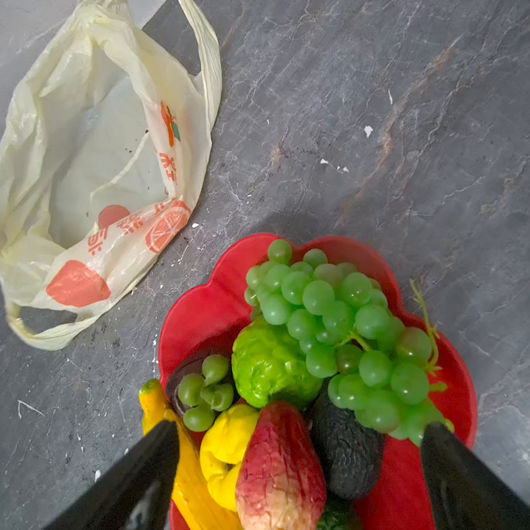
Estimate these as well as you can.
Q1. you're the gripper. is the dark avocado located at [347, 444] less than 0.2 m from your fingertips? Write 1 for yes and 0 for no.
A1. 1

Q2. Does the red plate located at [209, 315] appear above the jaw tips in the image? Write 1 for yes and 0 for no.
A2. 1

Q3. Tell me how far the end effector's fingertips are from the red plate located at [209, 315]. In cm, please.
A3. 19.6 cm

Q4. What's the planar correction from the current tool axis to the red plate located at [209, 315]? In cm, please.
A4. left by 8.1 cm; down by 7.3 cm

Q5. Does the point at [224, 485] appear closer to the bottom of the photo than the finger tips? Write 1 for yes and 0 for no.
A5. 1

